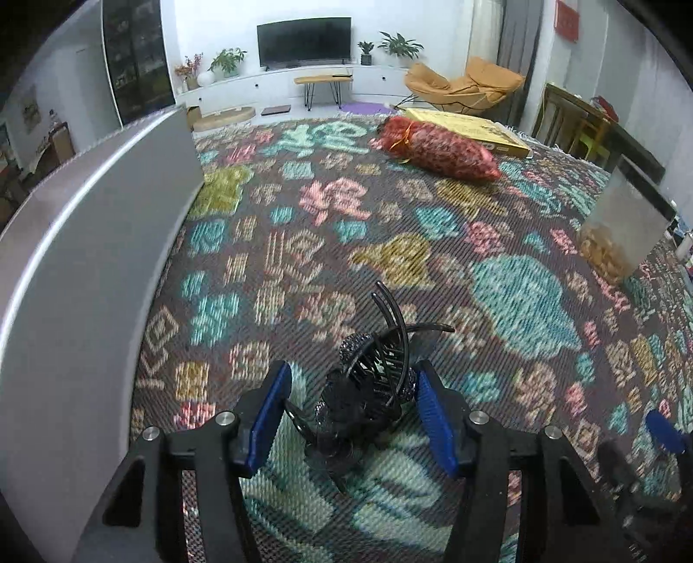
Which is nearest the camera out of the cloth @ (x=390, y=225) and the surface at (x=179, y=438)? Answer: The surface at (x=179, y=438)
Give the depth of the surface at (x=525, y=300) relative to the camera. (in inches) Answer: 6.6 in
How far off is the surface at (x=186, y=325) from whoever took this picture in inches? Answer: 5.9 in
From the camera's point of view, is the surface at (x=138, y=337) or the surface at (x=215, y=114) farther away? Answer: The surface at (x=215, y=114)
